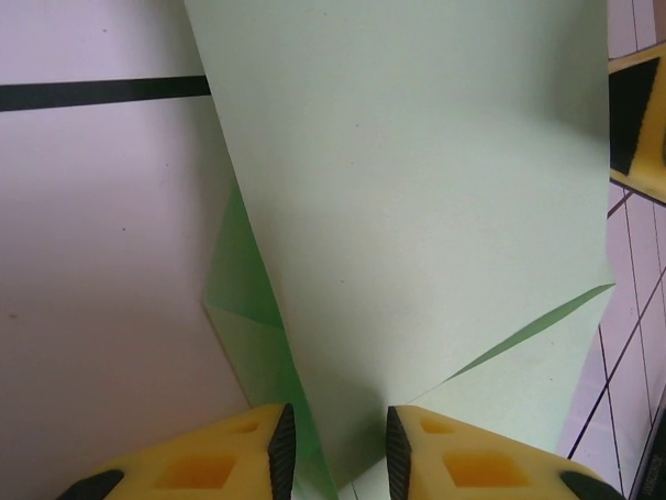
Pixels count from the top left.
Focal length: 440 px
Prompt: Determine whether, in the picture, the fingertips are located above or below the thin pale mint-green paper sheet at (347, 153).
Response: In the picture, the fingertips are below the thin pale mint-green paper sheet at (347, 153).

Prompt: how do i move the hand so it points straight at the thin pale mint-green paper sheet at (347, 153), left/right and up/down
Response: Move 2 mm right and 49 mm up.

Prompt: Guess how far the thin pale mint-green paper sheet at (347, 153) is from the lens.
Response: The thin pale mint-green paper sheet at (347, 153) sits about 109 mm away.

